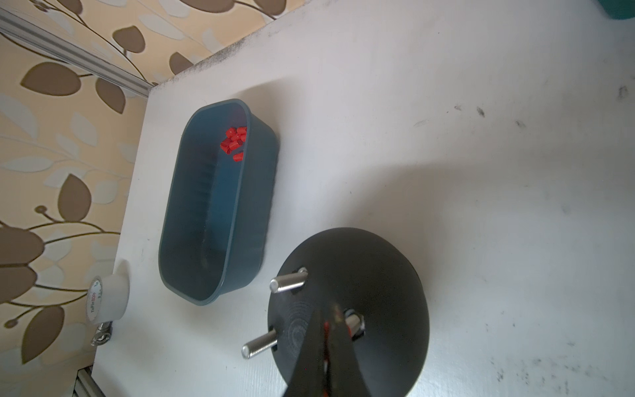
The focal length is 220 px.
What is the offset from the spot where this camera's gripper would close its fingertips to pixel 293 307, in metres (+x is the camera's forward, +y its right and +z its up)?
(0.043, -0.019, -0.015)

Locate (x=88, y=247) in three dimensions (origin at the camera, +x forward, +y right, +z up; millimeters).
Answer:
(594, -628, -132)

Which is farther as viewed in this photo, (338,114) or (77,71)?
(77,71)

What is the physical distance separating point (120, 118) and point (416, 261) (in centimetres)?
85.2

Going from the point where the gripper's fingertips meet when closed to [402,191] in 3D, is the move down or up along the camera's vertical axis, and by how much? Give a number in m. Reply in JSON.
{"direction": "up", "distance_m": 0.053}

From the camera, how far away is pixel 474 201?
196mm

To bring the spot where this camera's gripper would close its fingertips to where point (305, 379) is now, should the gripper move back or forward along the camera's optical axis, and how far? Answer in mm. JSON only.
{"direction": "back", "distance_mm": 33}

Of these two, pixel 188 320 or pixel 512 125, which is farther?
pixel 188 320

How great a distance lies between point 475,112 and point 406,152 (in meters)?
0.067

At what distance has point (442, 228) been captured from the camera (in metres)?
0.205

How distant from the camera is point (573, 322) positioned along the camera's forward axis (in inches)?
6.07

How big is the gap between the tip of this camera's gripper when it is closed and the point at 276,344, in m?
0.068

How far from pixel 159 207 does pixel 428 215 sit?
55.2cm

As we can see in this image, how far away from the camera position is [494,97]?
0.201m

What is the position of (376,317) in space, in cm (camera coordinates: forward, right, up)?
(12.5, 3.0, -6.4)

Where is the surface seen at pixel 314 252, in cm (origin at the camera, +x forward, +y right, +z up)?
(15.1, -0.5, -3.7)

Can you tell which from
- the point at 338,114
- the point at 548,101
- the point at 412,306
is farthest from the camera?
the point at 338,114

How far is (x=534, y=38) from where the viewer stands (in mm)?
192

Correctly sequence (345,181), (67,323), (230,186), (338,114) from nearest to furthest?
(345,181) < (338,114) < (230,186) < (67,323)

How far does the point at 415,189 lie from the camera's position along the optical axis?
22.3 cm

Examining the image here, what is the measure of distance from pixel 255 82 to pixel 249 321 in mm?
360

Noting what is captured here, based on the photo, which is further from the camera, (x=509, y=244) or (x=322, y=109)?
(x=322, y=109)

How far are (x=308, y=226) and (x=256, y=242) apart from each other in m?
0.075

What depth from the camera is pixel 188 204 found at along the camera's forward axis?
36.4cm

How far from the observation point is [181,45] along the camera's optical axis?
48.7 centimetres

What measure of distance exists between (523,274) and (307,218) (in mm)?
210

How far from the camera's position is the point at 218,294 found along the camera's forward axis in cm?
25.6
